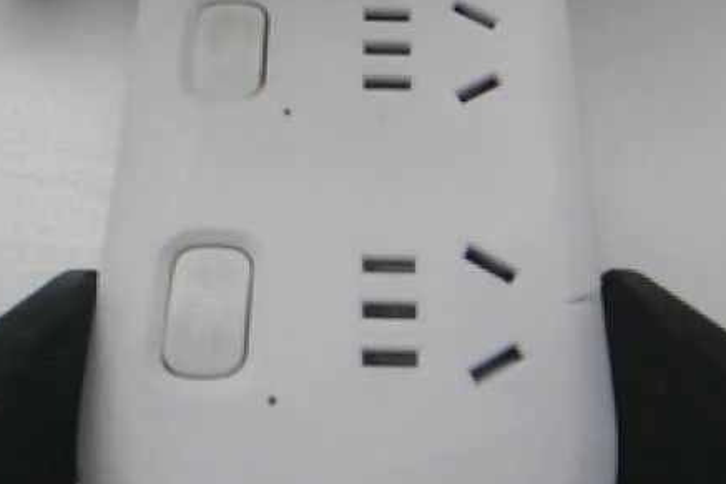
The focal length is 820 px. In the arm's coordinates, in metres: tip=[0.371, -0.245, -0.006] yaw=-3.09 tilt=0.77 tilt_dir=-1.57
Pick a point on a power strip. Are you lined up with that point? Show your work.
Power strip: at (318, 183)
Spot straight below the gripper: (357, 362)
Error right in the image ≈ -0.006 m
Error up in the image ≈ 0.023 m
Image right, in the arm's axes = (cos(yaw), sin(yaw)) = (cos(-3.09), sin(-3.09)) = (-0.999, -0.052)
Image up, in the arm's axes = (-sin(yaw), cos(yaw)) = (0.052, -0.999)
Move = error right · image right + error up · image up = -0.006 · (-0.999, -0.052) + 0.023 · (0.052, -0.999) = (0.007, -0.023) m
Target = tip + move = (0.371, -0.245) + (0.007, -0.023) = (0.378, -0.268) m
Distance to move = √(0.007² + (-0.023)²) = 0.024 m
Lined up (within 0.02 m)? 0.024 ≥ 0.02, so no
